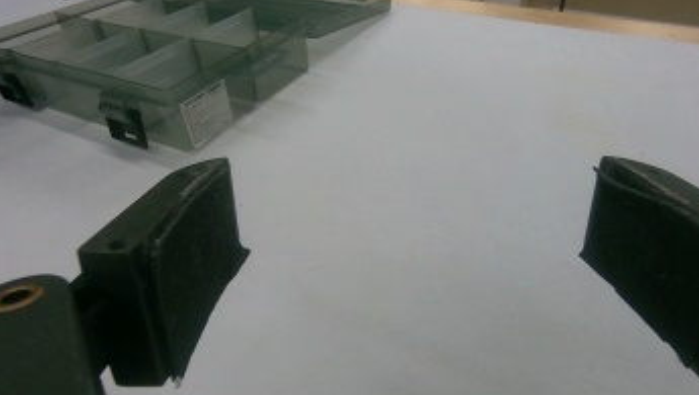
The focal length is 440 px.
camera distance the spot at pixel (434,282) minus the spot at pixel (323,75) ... -15.6 cm.
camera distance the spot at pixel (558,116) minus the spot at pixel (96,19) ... -6.9 cm.
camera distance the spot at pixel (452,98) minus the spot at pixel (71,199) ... 5.0 cm.
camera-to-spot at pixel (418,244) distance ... 19.6 cm.
